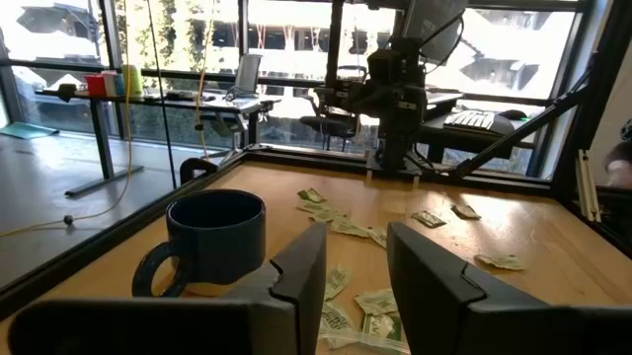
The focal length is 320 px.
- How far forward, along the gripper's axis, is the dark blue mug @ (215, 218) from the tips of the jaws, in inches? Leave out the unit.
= 10.7
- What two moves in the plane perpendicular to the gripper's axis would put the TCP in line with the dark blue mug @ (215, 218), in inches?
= left by 5.7, down by 5.1
